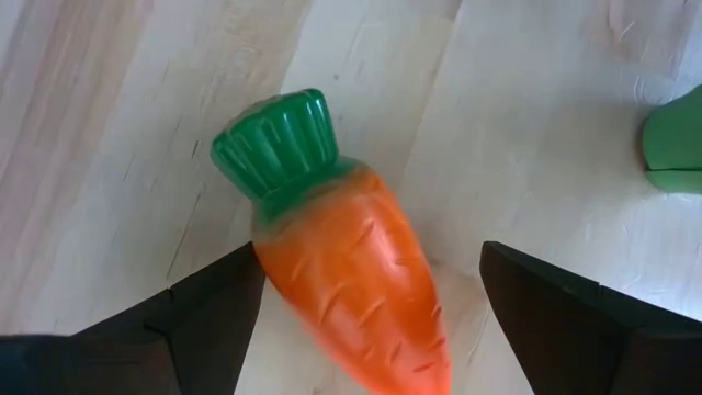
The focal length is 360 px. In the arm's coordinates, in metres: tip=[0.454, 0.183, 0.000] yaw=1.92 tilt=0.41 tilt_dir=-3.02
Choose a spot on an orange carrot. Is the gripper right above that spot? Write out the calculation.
Orange carrot: pixel (351, 286)
Spot straight below the gripper: (383, 256)
Offset right in the image ≈ -0.013 m
Offset up in the image ≈ -0.003 m
Image right, in the arm's axes = (cos(yaw), sin(yaw)) = (cos(1.92), sin(1.92)) = (-0.342, 0.940)
Image up, in the arm's axes = (-sin(yaw), cos(yaw)) = (-0.940, -0.342)
Move = offset right · image right + offset up · image up = -0.013 · (-0.342, 0.940) + (-0.003) · (-0.940, -0.342) = (0.007, -0.011) m
Target = tip + move = (0.454, 0.183) + (0.007, -0.011) = (0.461, 0.172) m
Distance to move = √(0.007² + (-0.011)²) = 0.013 m
Lined up (within 0.02 m)? 0.013 < 0.02, so yes
